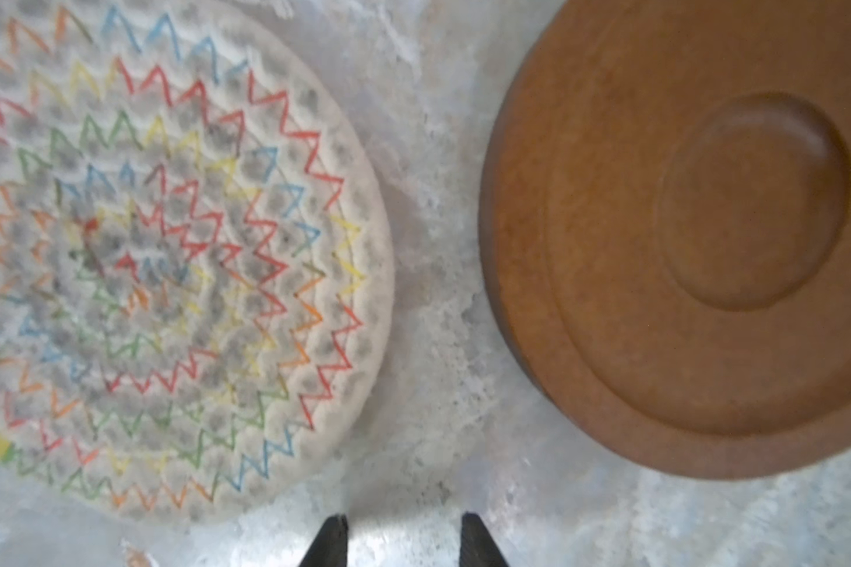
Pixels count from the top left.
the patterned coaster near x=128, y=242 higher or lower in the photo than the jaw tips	higher
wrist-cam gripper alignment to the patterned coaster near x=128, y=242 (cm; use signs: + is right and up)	[-5.5, +6.3]
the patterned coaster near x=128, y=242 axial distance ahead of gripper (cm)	1.4
